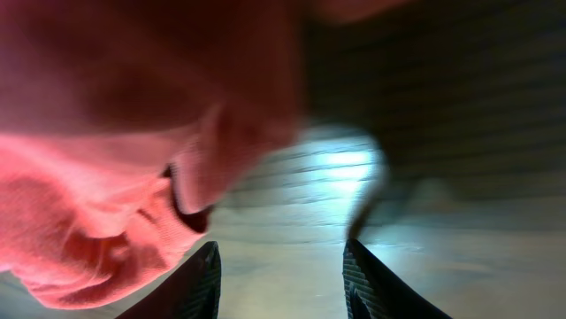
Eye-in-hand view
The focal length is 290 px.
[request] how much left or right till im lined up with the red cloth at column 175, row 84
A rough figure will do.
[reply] Maybe 2 cm to the left.
